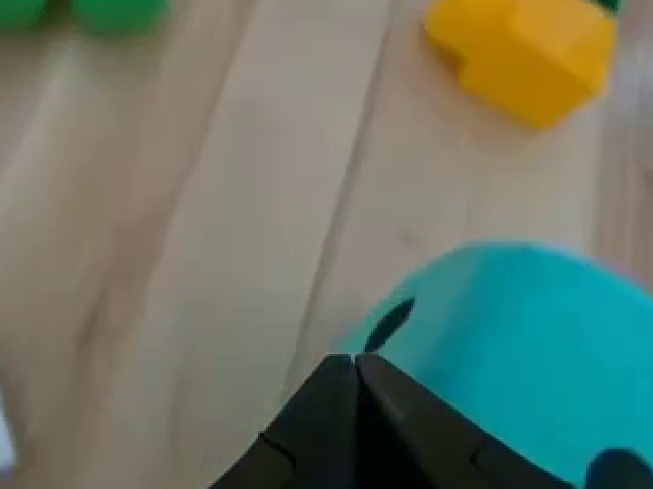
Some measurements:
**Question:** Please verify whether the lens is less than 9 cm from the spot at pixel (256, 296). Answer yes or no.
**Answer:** No.

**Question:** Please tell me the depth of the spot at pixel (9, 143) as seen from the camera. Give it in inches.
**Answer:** 6.5 in.

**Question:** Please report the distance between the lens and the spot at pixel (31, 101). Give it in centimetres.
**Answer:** 17.1 cm.

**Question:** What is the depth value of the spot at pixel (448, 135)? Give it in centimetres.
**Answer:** 22.4 cm.

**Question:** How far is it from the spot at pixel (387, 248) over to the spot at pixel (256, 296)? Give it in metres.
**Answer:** 0.045 m.

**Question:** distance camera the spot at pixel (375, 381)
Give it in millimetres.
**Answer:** 92 mm.

